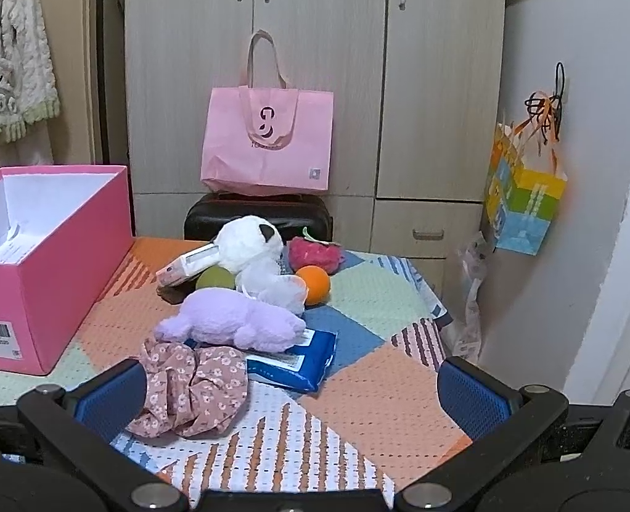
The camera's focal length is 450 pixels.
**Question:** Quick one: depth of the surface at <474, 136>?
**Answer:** 1251mm

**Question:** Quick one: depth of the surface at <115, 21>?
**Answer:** 1265mm

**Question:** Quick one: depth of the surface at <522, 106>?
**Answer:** 1092mm

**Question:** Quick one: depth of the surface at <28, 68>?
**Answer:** 1027mm

